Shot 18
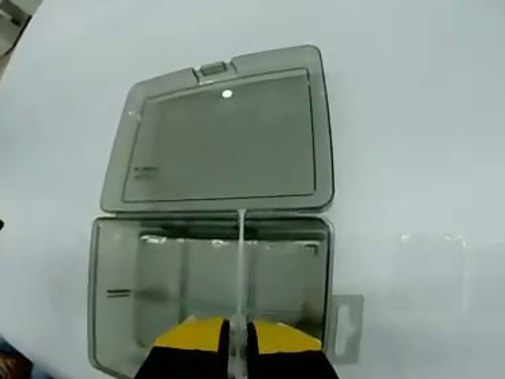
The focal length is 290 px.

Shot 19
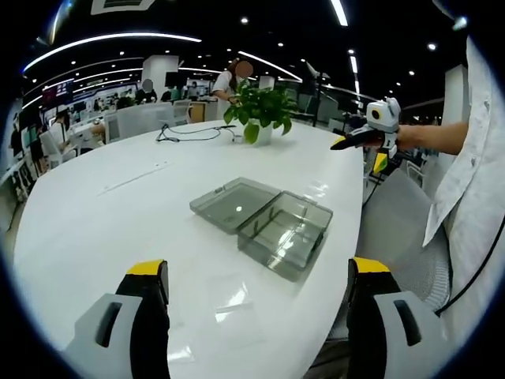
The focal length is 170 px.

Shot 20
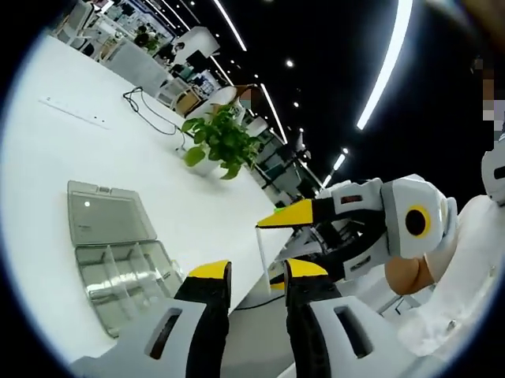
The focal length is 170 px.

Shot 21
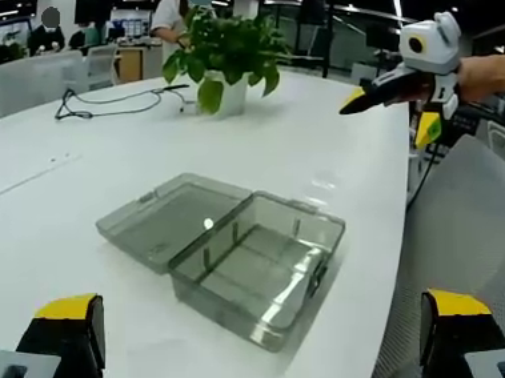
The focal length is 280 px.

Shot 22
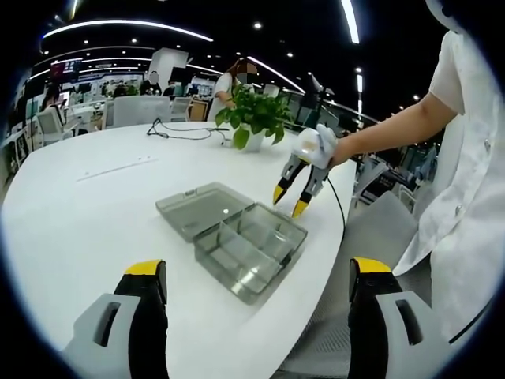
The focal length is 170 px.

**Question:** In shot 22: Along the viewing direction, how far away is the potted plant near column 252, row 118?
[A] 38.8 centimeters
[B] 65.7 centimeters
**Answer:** B

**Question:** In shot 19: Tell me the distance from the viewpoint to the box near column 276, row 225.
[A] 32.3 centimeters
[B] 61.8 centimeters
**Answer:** A

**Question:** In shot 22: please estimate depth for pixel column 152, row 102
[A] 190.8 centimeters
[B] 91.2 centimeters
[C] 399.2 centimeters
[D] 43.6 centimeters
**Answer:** B

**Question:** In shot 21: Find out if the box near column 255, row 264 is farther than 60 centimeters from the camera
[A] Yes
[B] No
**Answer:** B

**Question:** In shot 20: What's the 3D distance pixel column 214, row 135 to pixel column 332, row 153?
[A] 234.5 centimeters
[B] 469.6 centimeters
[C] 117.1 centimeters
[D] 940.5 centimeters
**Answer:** B

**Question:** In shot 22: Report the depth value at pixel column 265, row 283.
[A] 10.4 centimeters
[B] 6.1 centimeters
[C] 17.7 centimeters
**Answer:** C

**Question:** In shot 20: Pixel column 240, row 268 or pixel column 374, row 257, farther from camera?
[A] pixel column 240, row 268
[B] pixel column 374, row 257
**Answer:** A

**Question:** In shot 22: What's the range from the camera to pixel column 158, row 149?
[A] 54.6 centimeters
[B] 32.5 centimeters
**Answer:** A

